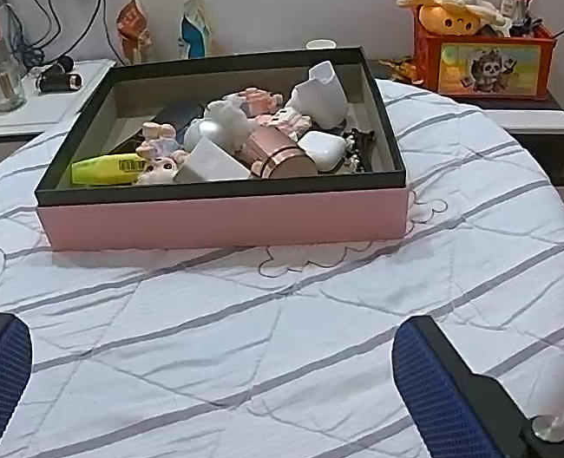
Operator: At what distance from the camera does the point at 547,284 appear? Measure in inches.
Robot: approximately 13.8 in
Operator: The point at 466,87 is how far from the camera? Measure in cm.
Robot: approximately 118.5 cm
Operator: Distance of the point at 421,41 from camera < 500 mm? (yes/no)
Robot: no
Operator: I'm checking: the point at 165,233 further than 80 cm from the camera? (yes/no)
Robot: no
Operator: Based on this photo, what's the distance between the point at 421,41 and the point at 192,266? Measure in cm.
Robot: approximately 102.5 cm
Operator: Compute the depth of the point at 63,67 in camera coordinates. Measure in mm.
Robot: approximately 1362 mm
